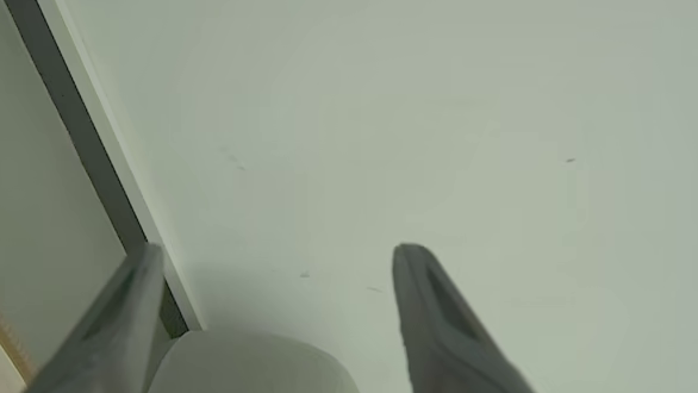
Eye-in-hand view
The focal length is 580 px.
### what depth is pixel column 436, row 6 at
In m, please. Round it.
0.59 metres or so.

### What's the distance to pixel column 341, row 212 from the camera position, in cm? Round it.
Looks like 71 centimetres.

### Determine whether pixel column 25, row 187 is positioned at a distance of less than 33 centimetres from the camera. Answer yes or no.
No

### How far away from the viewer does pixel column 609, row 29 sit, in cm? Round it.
Around 60 centimetres.

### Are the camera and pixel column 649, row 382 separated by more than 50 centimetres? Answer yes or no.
Yes

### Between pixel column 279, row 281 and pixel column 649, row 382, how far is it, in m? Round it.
Approximately 0.51 metres.

